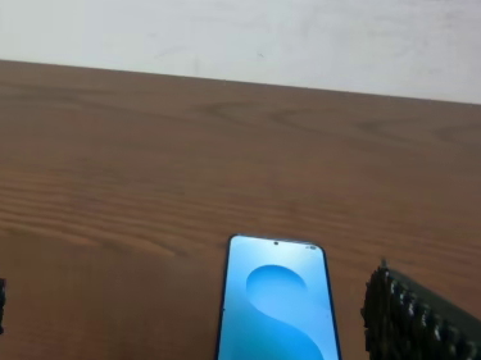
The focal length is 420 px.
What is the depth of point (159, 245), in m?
0.33
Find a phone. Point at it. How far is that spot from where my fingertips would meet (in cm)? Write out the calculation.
Where the fingertips would meet: at (183, 288), depth ≈ 9.5 cm
Phone: at (277, 318), depth ≈ 26.9 cm
Ahead = object depth - fingertip depth = 26.9 - 9.5 = 17.4 cm
Right of the fingertips ≈ 5.9 cm
Down from the fingertips ≈ 8.1 cm
Distance = √(ahead² + right² + down²) = √(17.4² + 5.9² + 8.1²) = 20.1 cm
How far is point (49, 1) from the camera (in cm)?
58.6
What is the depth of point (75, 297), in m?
0.28
